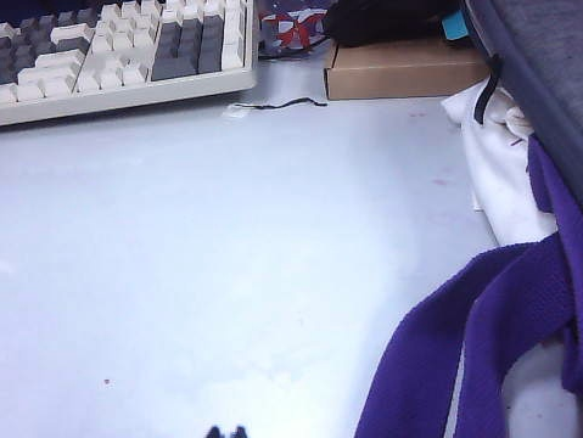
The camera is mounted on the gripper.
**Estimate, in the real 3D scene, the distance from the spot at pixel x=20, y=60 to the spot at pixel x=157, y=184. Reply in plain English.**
Approximately 21.1 cm.

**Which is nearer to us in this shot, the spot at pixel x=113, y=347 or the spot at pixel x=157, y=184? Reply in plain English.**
Should be the spot at pixel x=113, y=347.

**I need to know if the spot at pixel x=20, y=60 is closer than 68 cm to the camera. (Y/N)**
Y.

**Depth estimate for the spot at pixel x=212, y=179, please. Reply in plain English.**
Its depth is about 39.4 cm.

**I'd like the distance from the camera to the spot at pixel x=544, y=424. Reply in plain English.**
Roughly 22.7 cm.

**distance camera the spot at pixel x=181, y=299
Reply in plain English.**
Close to 30.4 cm.

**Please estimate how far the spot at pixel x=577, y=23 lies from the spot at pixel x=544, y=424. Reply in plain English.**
That's roughly 19.4 cm.

